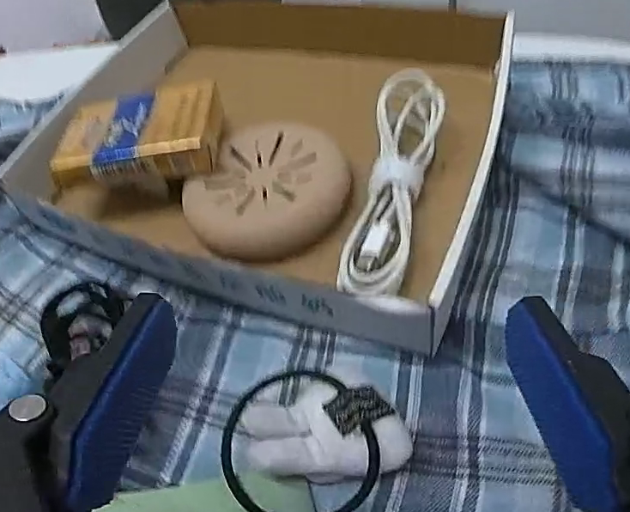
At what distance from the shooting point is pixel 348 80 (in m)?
0.302

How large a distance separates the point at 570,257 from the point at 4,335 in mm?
272

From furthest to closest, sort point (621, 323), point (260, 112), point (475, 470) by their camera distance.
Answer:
point (260, 112) → point (621, 323) → point (475, 470)

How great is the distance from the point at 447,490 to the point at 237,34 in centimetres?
30.4

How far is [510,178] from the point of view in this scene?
239 mm

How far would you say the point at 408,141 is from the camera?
0.832ft

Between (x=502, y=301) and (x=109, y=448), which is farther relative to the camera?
(x=502, y=301)

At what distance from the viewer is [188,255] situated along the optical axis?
0.199 meters

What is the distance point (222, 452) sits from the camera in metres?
0.171

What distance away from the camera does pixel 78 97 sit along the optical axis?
289mm

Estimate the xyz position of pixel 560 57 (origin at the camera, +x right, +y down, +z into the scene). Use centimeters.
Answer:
(16.4, -12.7, 30.6)

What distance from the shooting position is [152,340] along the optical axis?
10.3cm

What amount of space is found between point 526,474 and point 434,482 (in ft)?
0.100

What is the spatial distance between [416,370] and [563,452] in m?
0.112

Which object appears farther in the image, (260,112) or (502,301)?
(260,112)

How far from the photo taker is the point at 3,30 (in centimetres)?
156.8

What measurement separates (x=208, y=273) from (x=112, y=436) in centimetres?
12.7

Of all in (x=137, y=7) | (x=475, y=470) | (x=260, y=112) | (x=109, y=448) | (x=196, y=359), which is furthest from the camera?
(x=137, y=7)

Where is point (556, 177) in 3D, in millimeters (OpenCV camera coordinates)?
(111, -33, 223)

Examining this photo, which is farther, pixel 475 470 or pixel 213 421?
pixel 213 421

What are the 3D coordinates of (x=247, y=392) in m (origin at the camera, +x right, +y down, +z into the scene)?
(-0.026, 0.054, 0.201)

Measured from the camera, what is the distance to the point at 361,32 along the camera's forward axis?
0.296m
